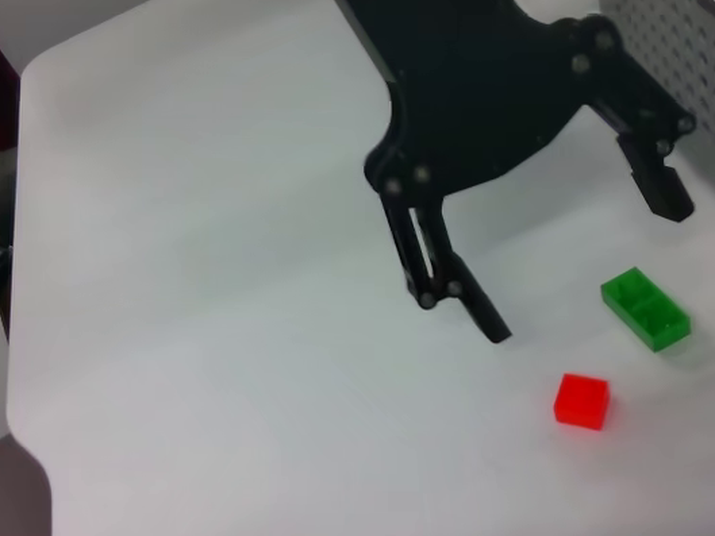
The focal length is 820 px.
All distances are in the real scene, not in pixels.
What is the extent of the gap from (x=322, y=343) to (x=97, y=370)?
116 mm

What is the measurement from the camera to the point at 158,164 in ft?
1.621

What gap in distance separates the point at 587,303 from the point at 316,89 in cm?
23.4

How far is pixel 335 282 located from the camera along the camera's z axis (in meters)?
0.379

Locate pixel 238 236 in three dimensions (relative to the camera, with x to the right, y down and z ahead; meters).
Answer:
(-0.062, -0.016, 0.424)

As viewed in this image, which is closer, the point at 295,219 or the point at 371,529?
the point at 371,529

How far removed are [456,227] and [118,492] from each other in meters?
0.186

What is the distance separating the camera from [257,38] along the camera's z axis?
557 millimetres

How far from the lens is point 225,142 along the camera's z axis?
487 millimetres

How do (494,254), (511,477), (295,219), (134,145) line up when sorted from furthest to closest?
(134,145) → (295,219) → (494,254) → (511,477)

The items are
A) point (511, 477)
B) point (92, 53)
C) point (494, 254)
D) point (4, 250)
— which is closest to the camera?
point (511, 477)

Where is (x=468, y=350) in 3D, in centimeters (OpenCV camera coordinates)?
(4.4, 3.3, 33.0)

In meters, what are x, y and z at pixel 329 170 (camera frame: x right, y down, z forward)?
(-0.015, -0.052, 0.436)

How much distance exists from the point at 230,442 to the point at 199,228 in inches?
5.55

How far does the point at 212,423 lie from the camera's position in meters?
0.348

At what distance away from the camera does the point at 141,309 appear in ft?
1.349

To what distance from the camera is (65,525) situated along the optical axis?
338mm

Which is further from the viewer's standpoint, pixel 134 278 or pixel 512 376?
pixel 134 278

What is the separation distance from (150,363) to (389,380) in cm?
12.2

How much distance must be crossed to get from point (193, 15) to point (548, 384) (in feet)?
1.409

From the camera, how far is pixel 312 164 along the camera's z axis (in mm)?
445

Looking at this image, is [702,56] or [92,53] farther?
[92,53]

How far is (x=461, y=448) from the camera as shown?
303 millimetres
